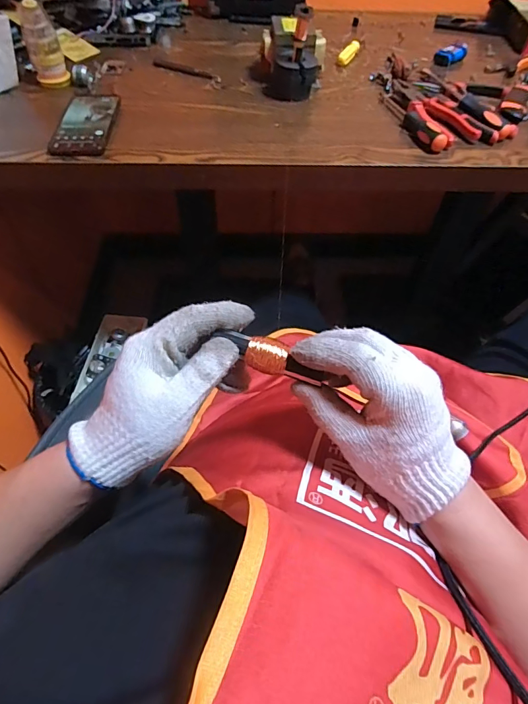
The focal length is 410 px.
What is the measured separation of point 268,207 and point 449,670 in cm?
129.3

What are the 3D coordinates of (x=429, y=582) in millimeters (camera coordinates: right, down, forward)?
(107, 149, 262)

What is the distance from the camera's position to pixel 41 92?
645mm

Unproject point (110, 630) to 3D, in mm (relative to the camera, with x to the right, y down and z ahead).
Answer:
(-73, 133, 193)

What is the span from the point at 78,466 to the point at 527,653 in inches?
13.24

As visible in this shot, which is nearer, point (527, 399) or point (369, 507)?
point (369, 507)

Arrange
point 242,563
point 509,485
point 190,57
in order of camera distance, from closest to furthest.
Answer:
point 242,563
point 509,485
point 190,57

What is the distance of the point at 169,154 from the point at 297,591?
0.55m

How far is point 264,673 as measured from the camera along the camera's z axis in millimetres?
162

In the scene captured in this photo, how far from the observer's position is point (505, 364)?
0.57 meters

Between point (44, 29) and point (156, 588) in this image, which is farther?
point (44, 29)

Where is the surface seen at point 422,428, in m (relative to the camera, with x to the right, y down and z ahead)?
(0.104, 0.050, 0.265)

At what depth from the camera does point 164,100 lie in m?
0.64

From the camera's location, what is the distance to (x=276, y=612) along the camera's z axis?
0.18m

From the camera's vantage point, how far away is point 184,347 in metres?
0.30

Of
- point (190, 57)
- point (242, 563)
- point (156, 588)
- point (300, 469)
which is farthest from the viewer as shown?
point (190, 57)

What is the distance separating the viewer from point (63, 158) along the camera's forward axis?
536mm

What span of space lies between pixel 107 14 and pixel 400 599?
1028 mm

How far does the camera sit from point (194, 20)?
0.84 m

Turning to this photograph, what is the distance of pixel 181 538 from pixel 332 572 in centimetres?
9.6

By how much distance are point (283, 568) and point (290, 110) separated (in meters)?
0.66

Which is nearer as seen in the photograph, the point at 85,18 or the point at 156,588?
the point at 156,588

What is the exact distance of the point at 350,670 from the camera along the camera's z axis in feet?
0.59
